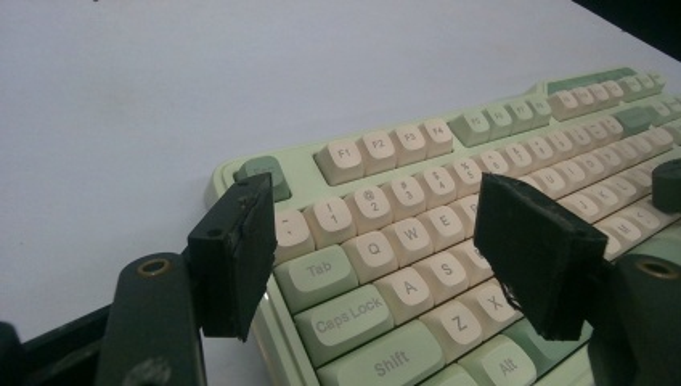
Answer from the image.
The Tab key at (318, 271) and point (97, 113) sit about 0.168 meters from each other.
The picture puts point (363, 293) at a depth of 0.124 meters.
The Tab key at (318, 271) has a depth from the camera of 0.125 meters.
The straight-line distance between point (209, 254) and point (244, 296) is 0.012 meters.
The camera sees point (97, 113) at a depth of 0.199 meters.
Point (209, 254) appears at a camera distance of 0.068 meters.
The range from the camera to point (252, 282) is 0.079 meters.
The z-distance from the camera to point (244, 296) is 0.074 meters.
